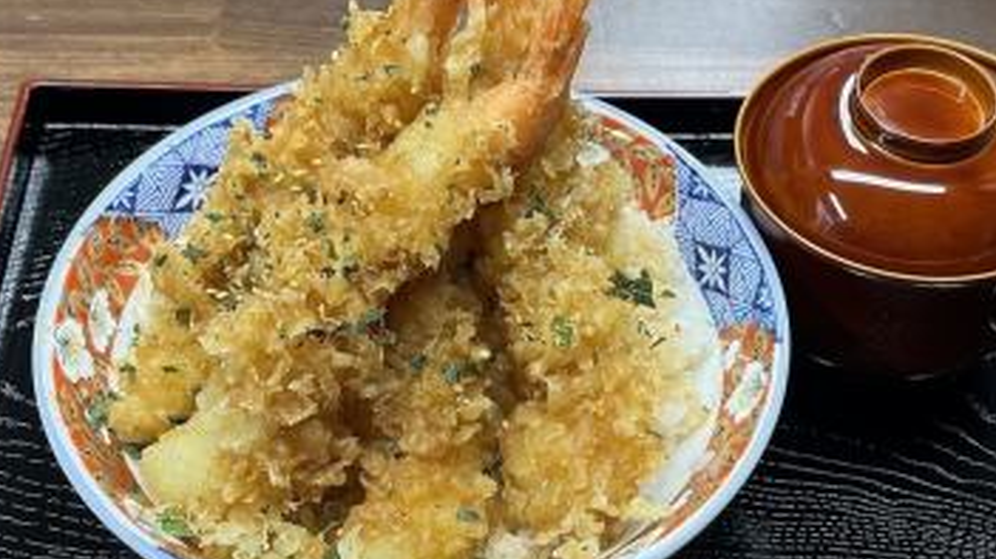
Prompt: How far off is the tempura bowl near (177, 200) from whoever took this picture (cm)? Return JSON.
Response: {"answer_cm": 58.9}

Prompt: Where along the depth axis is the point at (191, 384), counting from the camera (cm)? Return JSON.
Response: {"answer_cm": 54.1}

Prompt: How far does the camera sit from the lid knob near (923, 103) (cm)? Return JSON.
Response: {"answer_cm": 56.1}

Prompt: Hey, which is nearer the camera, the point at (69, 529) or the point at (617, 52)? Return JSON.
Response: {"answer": "point at (69, 529)"}

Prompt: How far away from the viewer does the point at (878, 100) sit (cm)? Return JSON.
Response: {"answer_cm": 56.0}

